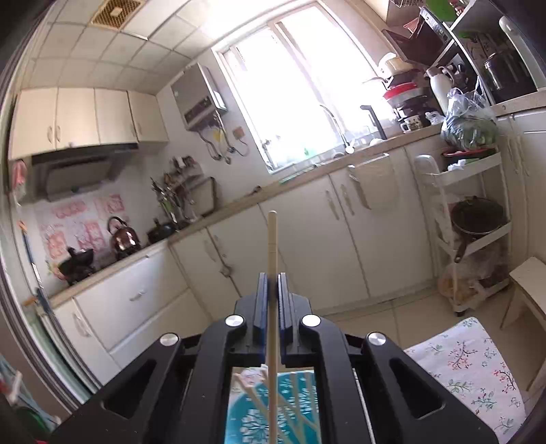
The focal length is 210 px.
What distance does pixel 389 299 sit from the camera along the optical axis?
969mm

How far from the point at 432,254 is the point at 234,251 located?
3.543 ft

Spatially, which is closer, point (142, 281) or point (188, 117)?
point (142, 281)

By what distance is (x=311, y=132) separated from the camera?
1.432 metres

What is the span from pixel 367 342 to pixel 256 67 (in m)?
1.995

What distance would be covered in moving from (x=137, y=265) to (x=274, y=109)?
4.893 feet

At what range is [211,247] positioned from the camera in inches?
49.26

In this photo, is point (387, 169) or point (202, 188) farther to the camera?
point (202, 188)

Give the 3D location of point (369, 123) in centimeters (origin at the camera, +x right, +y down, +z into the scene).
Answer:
(66.9, -73.2, 121.9)

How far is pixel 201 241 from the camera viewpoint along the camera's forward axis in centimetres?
126.6

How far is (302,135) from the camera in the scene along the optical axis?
4.788 feet

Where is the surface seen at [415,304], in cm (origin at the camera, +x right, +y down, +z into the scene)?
(71.4, 38.0, 82.7)

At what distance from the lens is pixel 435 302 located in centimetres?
74.9

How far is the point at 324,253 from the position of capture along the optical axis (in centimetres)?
102.7

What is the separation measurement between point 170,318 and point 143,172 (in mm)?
1496

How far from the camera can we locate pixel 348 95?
127.0 cm

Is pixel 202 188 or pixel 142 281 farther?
pixel 202 188
